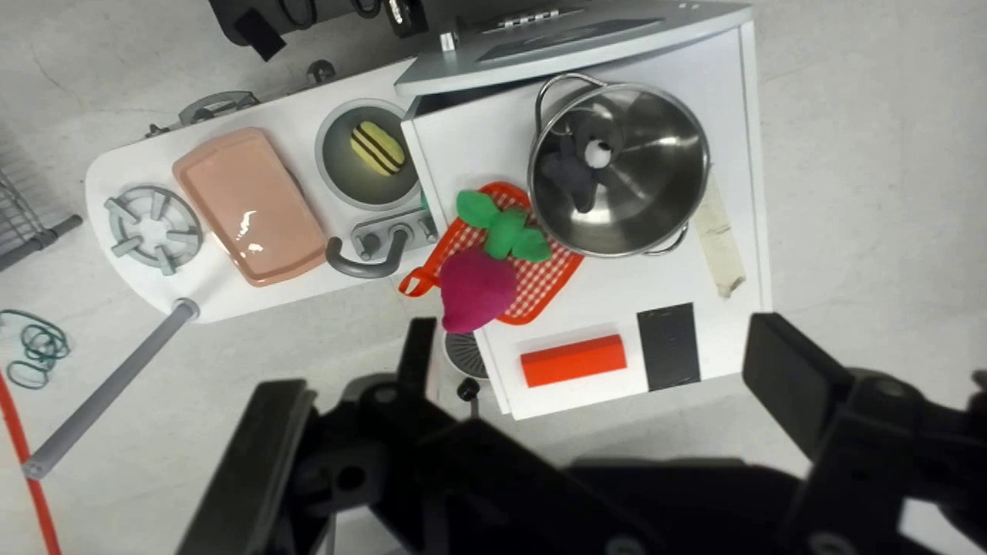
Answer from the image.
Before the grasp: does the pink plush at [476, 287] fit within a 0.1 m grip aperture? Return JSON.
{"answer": true}
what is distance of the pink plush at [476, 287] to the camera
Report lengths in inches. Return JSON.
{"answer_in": 16.6}
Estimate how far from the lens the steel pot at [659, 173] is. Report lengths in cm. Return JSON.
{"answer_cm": 40.1}
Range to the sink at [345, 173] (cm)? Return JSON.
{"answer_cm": 82.2}
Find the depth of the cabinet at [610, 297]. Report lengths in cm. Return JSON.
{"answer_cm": 48.0}
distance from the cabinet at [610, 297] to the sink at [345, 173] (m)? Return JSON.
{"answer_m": 0.494}
